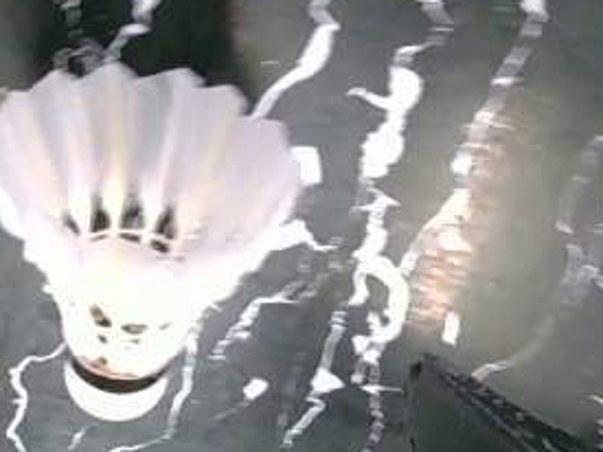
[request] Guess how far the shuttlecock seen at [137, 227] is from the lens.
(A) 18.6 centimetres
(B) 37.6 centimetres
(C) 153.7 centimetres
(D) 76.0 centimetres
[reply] (A) 18.6 centimetres
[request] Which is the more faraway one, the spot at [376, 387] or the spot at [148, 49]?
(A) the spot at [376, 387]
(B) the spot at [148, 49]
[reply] (A) the spot at [376, 387]
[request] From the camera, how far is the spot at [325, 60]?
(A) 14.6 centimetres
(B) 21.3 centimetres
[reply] (B) 21.3 centimetres
